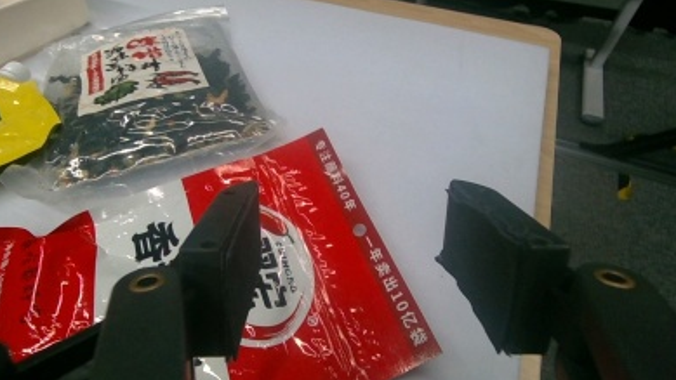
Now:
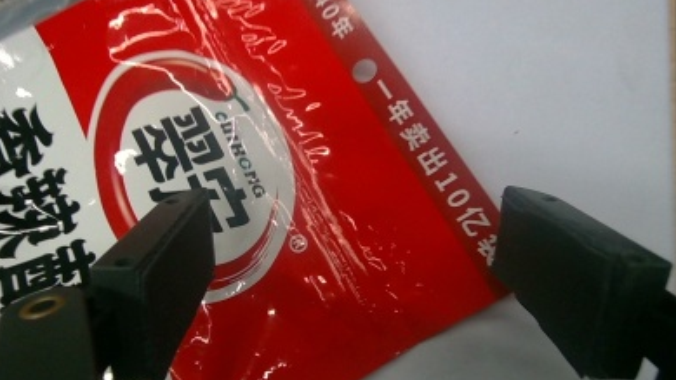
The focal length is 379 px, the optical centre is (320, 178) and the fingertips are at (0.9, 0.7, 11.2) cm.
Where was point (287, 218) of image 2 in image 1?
[307, 306]
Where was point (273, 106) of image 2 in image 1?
[307, 242]
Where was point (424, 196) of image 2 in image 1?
[383, 302]
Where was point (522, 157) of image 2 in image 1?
[442, 290]
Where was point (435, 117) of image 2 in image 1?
[394, 260]
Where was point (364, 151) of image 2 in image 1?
[354, 274]
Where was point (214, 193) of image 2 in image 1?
[270, 286]
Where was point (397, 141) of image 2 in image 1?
[372, 270]
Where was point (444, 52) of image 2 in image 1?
[404, 224]
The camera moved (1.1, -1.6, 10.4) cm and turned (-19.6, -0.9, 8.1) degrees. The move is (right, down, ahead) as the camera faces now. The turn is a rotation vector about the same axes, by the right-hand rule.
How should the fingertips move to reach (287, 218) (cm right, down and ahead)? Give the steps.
In image 1: (307, 306)
Lens distortion: small
With the camera's turn undone = (307, 306) rotated by (19.6, 0.9, -8.1) degrees = (322, 172)
Disparity in y = 172 - 218 = -46 px
Pixels from centre = 172 - 178 = -6 px
Depth = (focal length * move down - pixels from centre * move ahead) / disparity = (379 * (-1.6) - (-6) * 10.4) / (-46) = (-606.4 - (-62.4)) / (-46) = -544 / (-46) = 11.8 cm
Right of the camera = (x - centre x) * depth / focal length = (287 - 320) * 11.8 / 379 = -1.0 cm
Down from the camera = (y - centre y) * depth / focal length = (218 - 178) * 11.8 / 379 = 1.2 cm
From the fingertips = (right, down, depth) - fingertips = (-1.0, 1.2, 11.8) - (0.9, 0.7, 11.2) = (-1.9, 0.5, 0.6) cm
Between the fingers? yes
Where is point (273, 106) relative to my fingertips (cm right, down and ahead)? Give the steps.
In image 1: (307, 242)
Lens distortion: small
With the camera's turn undone = (307, 242) rotated by (19.6, 0.9, -8.1) degrees = (313, 112)
Disparity in x = 313 - 273 = 40 px
Pixels from centre = 313 - 320 = -7 px
Depth = (focal length * move right - pixels from centre * move ahead) / disparity = (379 * 1.1 - (-7) * 10.4) / 40 = (416.9 - (-72.8)) / 40 = 489.7 / 40 = 12.2 cm
Right of the camera = (x - centre x) * depth / focal length = (273 - 320) * 12.2 / 379 = -1.5 cm
Down from the camera = (y - centre y) * depth / focal length = (106 - 178) * 12.2 / 379 = -2.3 cm
From the fingertips = (right, down, depth) - fingertips = (-1.5, -2.3, 12.2) - (0.9, 0.7, 11.2) = (-2.4, -3.0, 1.0) cm
Between the fingers? no
